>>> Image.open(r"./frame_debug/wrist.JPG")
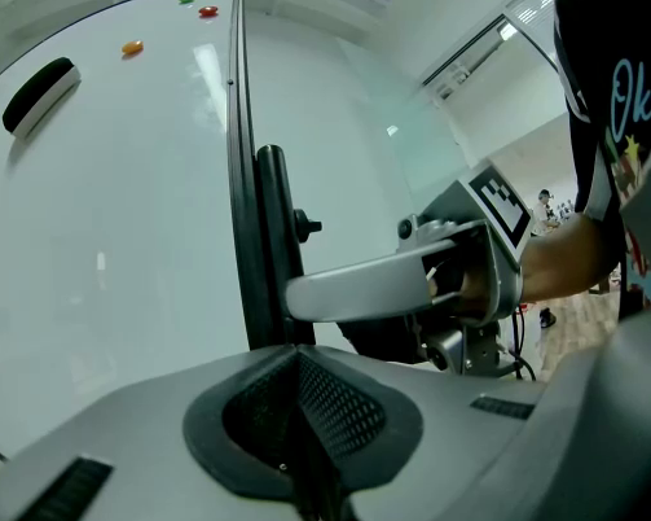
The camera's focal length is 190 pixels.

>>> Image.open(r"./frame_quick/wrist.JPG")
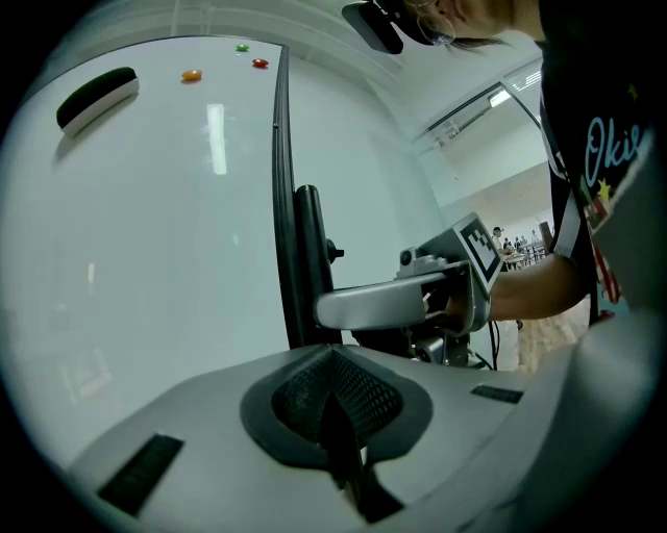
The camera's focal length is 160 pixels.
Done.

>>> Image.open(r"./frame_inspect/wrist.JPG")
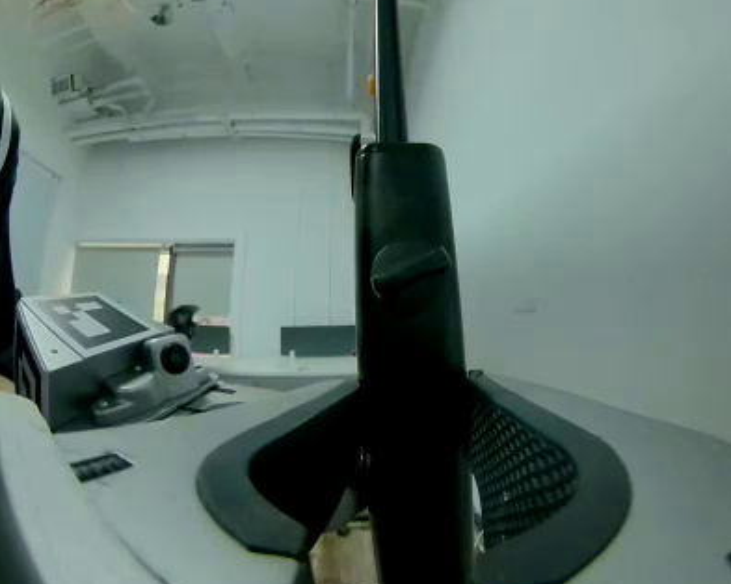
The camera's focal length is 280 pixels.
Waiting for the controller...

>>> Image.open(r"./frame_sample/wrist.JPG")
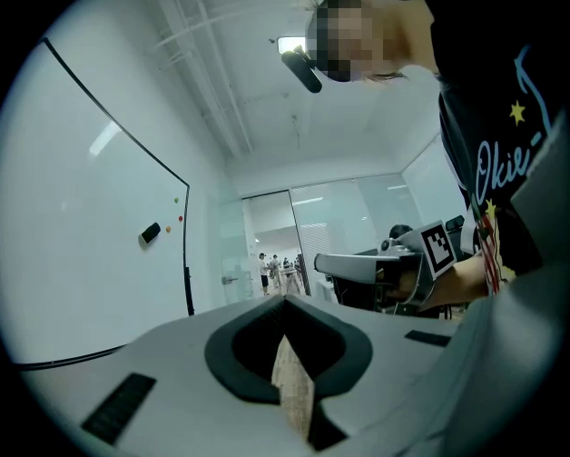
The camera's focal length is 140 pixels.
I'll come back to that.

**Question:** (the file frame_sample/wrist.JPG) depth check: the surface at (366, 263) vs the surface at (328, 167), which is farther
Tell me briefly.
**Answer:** The surface at (328, 167) is further.

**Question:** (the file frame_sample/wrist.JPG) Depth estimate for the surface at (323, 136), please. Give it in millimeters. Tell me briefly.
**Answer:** Maybe 2479 mm.

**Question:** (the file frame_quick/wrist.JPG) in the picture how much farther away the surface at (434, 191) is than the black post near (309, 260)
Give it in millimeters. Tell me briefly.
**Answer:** By about 979 mm.

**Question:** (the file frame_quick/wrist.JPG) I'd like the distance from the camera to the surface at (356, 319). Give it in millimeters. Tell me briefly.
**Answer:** It's roughly 104 mm from the lens.

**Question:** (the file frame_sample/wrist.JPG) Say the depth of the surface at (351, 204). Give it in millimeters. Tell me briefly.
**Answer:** Close to 2162 mm.

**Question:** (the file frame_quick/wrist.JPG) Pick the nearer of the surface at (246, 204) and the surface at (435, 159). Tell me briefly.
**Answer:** That would be the surface at (246, 204).

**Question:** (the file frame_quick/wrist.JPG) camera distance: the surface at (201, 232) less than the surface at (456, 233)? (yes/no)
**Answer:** no

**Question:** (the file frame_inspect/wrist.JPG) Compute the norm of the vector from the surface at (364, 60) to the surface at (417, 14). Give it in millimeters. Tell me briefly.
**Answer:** Looks like 591 mm.

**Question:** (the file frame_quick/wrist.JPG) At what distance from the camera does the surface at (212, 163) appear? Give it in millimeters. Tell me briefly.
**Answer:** 393 mm or so.

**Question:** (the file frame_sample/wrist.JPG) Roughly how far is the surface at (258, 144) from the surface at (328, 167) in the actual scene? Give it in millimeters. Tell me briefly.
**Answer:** Approximately 1453 mm.

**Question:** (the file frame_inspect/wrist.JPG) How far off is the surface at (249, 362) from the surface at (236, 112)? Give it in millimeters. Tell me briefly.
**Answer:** About 1961 mm apart.

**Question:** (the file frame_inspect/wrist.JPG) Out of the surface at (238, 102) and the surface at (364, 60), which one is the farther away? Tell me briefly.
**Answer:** I think the surface at (238, 102).

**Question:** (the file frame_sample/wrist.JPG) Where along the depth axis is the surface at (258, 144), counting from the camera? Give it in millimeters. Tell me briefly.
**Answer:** 2476 mm, roughly.

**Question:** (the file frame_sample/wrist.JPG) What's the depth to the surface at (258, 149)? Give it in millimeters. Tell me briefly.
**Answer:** Looks like 2484 mm.

